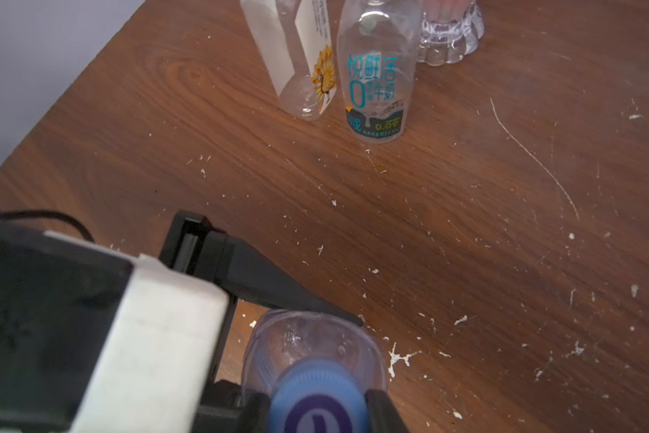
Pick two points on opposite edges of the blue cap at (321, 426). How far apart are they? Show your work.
True size ~ 2.7 cm
Opposite edges: (268, 426), (368, 426)
Size in the image = 368 - 268 = 100 px
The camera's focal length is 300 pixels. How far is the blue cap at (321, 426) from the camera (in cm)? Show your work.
Depth = focal length * true size / size in the image = 300 * 2.7 / 100 = 8.1 cm
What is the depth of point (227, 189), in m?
0.35
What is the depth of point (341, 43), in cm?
23.7
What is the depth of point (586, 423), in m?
0.23
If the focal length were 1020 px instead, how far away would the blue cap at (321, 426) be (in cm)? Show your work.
Depth = focal length * true size / size in the image = 1020 * 2.7 / 100 = 27.5 cm
